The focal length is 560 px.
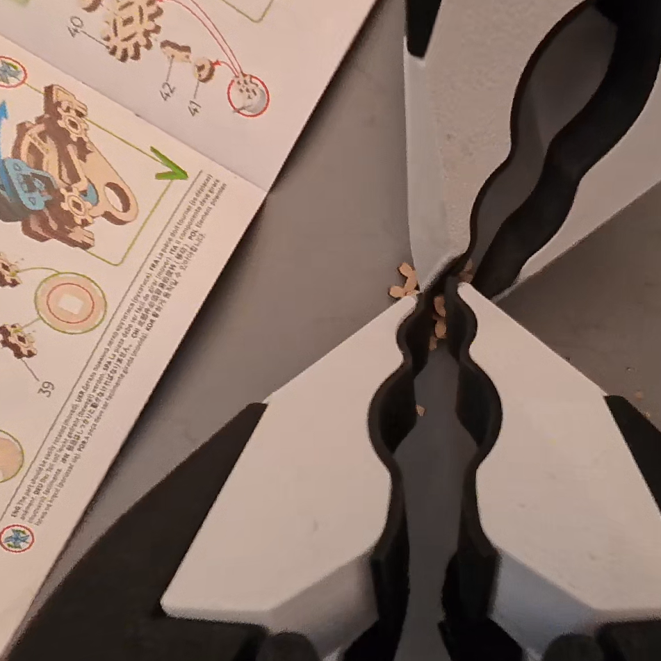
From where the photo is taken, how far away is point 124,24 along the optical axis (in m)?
0.148

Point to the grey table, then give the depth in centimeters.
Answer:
(645, 329), 16.8 centimeters

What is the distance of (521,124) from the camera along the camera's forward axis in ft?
0.524

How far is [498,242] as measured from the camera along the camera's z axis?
13.5 centimetres

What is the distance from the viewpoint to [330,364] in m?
0.107

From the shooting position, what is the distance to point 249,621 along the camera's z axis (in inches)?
2.60

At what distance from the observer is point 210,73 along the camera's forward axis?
5.90 inches
